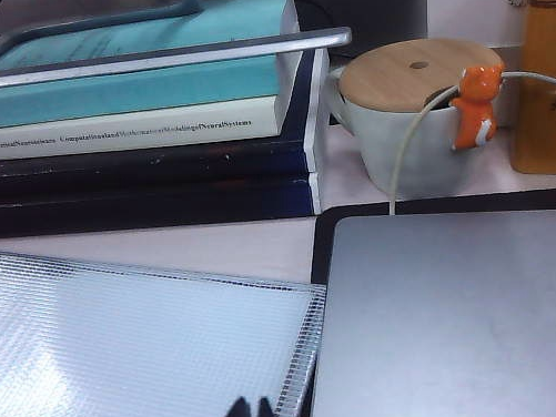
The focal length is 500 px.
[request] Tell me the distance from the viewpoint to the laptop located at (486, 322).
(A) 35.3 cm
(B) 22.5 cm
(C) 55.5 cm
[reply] B
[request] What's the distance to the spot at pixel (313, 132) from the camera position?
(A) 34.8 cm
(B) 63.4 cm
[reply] A
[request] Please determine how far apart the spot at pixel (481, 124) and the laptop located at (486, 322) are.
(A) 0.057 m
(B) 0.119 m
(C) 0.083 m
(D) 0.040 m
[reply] B
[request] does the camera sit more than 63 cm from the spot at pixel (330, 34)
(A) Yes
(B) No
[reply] B
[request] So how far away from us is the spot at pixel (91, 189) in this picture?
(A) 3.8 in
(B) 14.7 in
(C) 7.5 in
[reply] B
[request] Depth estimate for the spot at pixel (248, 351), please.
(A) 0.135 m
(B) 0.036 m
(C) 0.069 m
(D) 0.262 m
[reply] D
